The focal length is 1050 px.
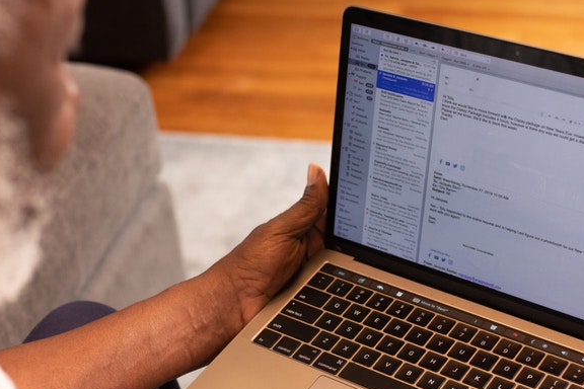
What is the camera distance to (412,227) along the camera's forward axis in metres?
1.10

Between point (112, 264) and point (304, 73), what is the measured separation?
1249 millimetres

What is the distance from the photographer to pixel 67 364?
41.4 inches

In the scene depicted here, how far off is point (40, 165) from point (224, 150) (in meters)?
1.77

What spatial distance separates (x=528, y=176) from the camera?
101 cm

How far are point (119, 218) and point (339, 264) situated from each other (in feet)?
1.89

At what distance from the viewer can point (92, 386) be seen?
1041mm

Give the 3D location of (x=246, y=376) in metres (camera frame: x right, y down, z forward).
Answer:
(-0.05, 0.18, 1.04)

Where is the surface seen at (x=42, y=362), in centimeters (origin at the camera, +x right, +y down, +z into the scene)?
(-25, 17, 105)

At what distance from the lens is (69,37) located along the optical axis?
649 mm

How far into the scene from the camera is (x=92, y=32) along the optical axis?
273 centimetres

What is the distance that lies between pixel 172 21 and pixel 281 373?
1.76 meters

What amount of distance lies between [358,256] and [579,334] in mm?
256

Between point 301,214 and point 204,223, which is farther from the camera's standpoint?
point 204,223

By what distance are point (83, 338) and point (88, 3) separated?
5.74 feet

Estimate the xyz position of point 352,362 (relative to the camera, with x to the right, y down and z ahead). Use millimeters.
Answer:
(60, 168, 1041)

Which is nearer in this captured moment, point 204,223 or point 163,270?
point 163,270

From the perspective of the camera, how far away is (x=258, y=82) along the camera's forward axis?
2.72 meters

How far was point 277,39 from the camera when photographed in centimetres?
291

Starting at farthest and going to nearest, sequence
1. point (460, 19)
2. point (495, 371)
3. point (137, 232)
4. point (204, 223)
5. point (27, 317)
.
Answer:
1. point (460, 19)
2. point (204, 223)
3. point (137, 232)
4. point (27, 317)
5. point (495, 371)

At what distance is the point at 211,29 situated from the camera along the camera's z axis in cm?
299

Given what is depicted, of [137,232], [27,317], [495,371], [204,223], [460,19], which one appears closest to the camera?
[495,371]

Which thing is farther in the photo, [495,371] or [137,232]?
[137,232]
